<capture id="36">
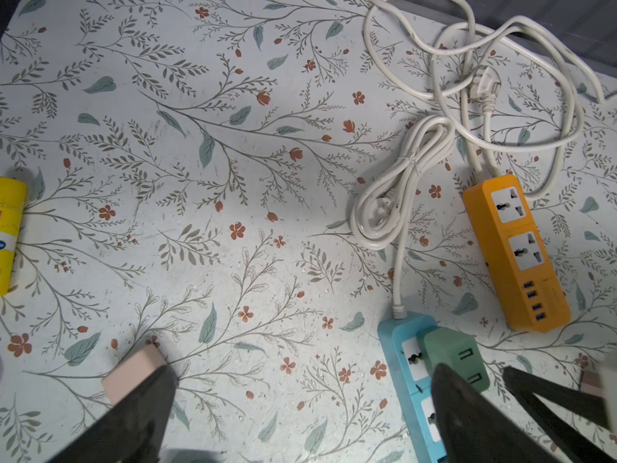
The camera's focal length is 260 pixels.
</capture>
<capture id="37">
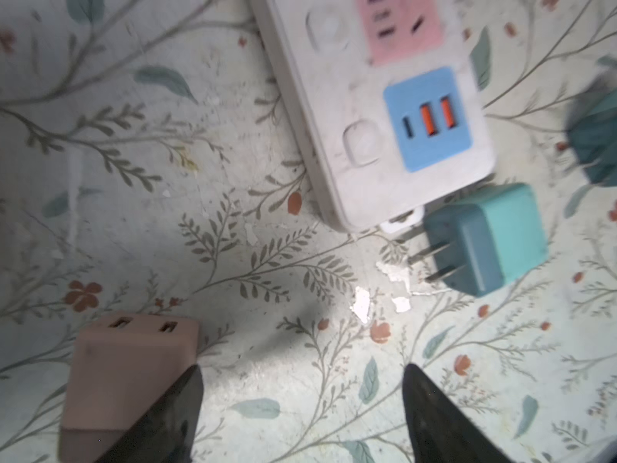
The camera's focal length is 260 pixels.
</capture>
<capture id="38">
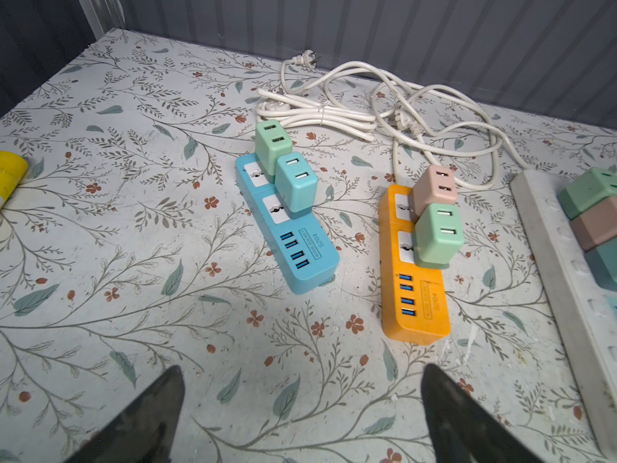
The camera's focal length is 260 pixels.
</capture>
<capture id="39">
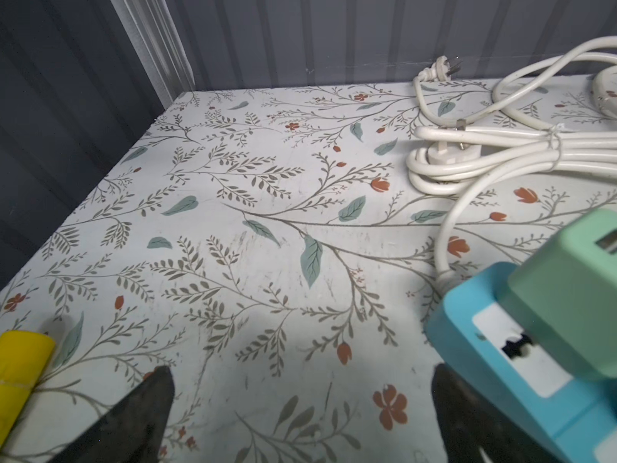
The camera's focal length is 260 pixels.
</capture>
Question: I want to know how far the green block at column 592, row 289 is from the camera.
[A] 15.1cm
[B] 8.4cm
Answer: B

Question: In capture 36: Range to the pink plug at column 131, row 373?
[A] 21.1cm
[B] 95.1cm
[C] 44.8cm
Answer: A

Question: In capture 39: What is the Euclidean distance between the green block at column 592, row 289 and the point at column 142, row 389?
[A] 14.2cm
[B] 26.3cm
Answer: A

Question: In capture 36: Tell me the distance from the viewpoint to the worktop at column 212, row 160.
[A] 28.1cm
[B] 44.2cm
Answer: A

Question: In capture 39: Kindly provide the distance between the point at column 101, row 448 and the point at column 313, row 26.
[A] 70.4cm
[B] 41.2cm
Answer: B

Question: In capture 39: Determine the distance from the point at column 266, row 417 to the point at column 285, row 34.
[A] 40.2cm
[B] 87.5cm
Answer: A

